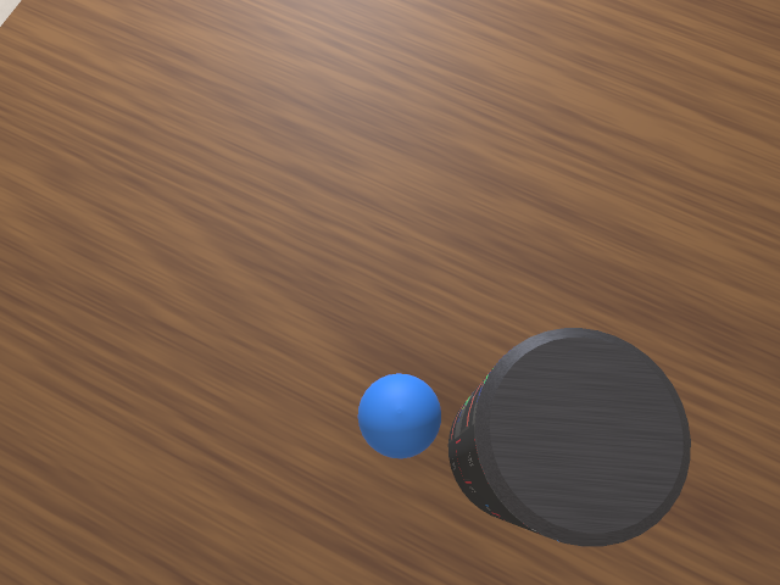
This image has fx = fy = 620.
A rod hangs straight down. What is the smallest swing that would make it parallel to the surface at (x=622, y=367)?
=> 90 degrees
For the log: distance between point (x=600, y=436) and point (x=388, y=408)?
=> 11 cm
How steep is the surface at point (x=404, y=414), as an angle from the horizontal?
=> 8 degrees
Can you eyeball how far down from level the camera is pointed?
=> 73 degrees
